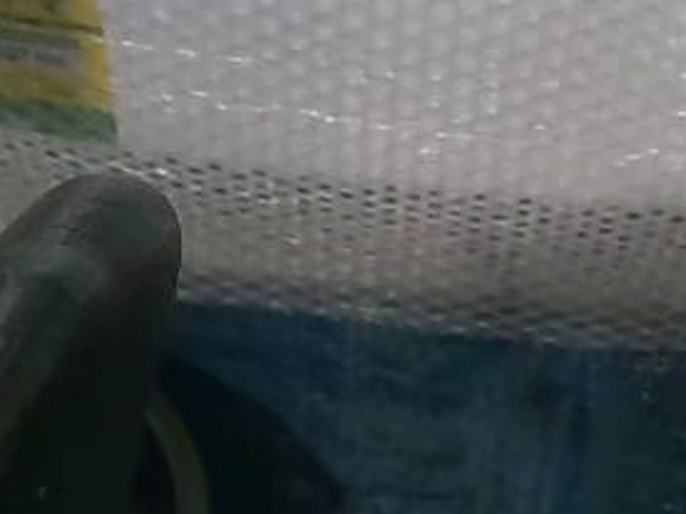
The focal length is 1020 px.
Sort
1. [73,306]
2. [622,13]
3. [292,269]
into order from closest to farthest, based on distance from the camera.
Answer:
[73,306]
[622,13]
[292,269]

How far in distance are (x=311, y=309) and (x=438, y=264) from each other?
53 millimetres

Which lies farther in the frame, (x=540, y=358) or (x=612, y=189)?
(x=540, y=358)

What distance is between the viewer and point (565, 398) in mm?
389

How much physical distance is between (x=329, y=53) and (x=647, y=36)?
0.310 feet

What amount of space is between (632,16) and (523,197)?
73mm

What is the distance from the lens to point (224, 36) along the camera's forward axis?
11.93 inches

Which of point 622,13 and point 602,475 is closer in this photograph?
point 622,13

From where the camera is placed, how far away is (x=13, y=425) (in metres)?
0.067

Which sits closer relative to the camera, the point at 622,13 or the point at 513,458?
the point at 622,13

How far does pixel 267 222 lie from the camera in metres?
0.350

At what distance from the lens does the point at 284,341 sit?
39.1 cm

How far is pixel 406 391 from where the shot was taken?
39.8 centimetres

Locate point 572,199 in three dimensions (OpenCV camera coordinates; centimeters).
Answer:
(7.5, -1.9, 32.4)

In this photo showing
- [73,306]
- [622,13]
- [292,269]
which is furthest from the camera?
[292,269]

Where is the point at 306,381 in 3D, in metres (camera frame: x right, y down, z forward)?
(-0.013, 0.047, 0.402)

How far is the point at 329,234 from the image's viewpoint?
13.73 inches

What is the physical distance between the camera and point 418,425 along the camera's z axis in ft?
1.332

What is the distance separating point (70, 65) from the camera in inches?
12.62

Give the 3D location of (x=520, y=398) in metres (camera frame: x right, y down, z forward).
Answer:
(0.069, 0.054, 0.391)

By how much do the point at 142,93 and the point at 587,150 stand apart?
0.466 feet

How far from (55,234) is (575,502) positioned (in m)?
0.367

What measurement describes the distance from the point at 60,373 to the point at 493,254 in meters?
0.281
